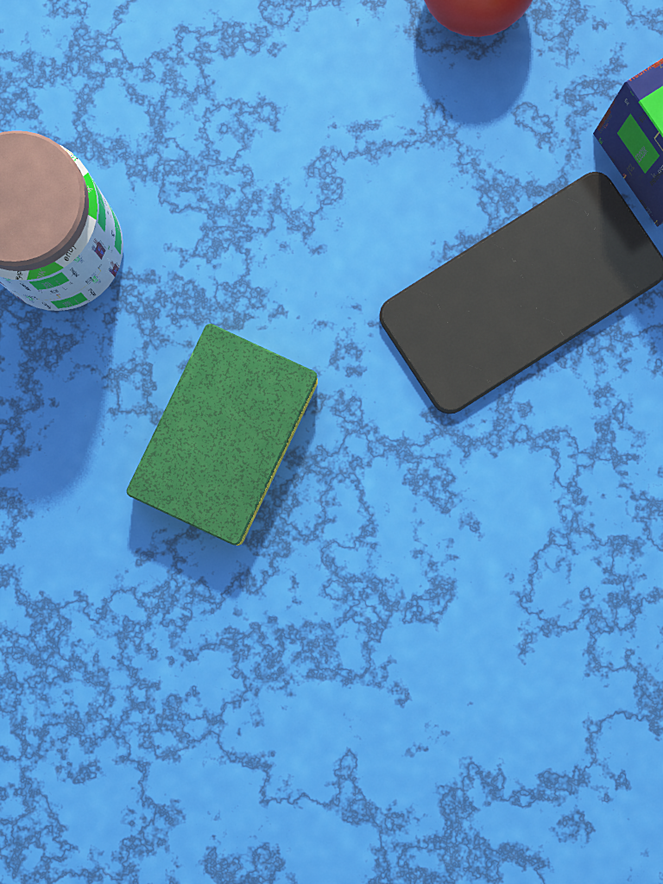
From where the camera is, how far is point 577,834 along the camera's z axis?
704 millimetres

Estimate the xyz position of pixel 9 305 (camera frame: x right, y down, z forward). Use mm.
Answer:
(-191, -81, 732)

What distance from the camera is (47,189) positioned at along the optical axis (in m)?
0.629

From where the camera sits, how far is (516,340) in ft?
2.367

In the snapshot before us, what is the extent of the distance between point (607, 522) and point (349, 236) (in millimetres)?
227

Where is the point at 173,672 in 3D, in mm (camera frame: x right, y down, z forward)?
(-91, 133, 712)

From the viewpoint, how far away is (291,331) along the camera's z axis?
28.75 inches

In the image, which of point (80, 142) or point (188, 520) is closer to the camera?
point (188, 520)

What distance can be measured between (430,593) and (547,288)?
7.52 inches

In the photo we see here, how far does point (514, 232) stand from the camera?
0.727m

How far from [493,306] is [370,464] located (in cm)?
11.7

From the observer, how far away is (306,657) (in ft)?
2.339

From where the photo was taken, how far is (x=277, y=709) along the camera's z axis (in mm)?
710

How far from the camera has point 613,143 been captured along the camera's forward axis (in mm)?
722

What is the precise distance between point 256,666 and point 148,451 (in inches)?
5.47

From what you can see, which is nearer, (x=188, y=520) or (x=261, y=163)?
(x=188, y=520)
